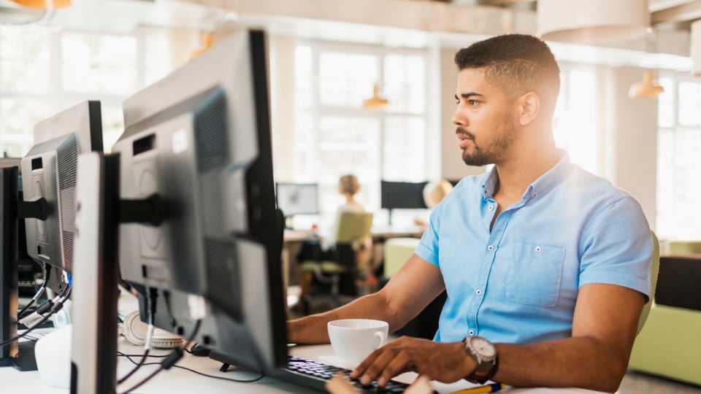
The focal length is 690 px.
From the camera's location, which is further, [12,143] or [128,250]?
[12,143]

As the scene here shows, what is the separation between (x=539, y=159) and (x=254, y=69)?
3.34 feet

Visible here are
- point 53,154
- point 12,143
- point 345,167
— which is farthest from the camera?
point 345,167

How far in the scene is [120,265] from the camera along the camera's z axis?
109 centimetres

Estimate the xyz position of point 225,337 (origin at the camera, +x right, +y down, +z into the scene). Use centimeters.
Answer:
(-15, 17, 83)

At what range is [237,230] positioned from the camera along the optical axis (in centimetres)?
73

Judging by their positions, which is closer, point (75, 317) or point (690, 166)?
point (75, 317)

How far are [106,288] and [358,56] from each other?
763 cm

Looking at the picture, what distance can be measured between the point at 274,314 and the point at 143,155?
0.35 m

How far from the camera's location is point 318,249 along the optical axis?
641 centimetres

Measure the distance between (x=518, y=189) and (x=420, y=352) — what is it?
0.64 metres

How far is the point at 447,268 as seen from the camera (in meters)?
1.60

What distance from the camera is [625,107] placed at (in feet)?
30.9

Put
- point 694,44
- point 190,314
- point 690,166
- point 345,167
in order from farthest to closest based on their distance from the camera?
1. point 690,166
2. point 345,167
3. point 694,44
4. point 190,314

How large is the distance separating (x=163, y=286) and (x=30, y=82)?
22.6ft

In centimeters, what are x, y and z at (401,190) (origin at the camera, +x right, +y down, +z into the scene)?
(53, -7, 721)

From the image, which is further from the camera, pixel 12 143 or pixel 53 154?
pixel 12 143

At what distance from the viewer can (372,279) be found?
21.4 ft

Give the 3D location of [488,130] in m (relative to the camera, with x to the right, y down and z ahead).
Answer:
(0.31, -0.15, 1.56)

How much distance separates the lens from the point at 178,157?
839 mm

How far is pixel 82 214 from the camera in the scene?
888 mm

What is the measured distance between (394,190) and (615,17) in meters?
4.20

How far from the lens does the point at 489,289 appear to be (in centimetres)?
148
